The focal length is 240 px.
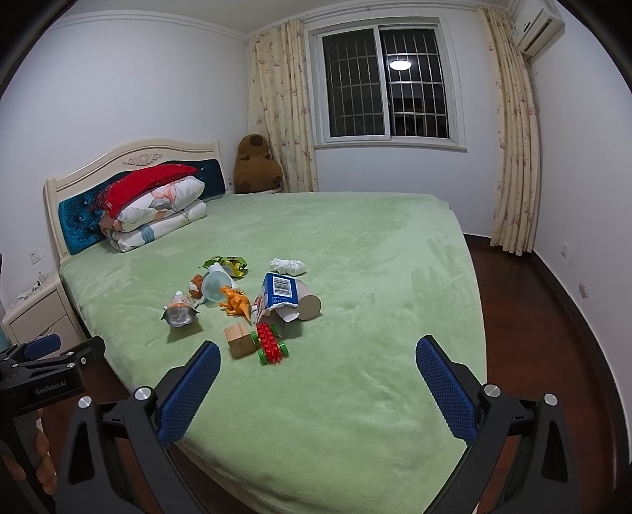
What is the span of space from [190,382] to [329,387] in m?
0.21

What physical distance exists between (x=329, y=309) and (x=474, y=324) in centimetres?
25.3

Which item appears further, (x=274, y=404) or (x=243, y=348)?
(x=243, y=348)

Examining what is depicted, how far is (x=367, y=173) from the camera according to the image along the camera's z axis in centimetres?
223.4

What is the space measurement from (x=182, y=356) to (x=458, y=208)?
2.37 meters

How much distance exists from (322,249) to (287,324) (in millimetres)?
367

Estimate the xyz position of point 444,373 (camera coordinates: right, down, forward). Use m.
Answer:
(0.049, 0.038, 0.080)

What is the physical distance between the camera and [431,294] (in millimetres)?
420

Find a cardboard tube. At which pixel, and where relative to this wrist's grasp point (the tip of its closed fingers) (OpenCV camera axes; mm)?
(308, 307), offset (-17, 13, 253)

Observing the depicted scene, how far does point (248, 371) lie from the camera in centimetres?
29.5

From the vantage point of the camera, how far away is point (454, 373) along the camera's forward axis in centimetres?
7.7

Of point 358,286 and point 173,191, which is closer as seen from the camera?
point 358,286

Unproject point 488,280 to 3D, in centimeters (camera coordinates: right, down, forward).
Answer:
(126.0, 3.9, 148.8)

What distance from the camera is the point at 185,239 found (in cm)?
102.0

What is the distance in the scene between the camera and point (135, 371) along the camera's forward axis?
0.986 ft

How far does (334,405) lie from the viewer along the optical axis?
239 millimetres

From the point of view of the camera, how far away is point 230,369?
30.1cm

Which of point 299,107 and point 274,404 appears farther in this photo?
point 299,107
